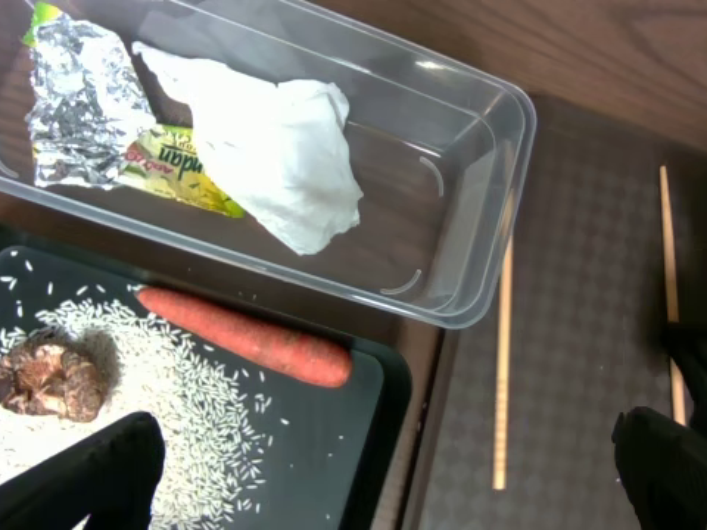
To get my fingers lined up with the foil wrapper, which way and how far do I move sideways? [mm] 179 left
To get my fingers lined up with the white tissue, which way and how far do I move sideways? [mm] 72 left
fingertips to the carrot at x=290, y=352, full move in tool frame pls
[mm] 59 left, 99 down, 161 forward
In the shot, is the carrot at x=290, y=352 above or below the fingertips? above
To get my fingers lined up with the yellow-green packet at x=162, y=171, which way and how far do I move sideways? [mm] 138 left
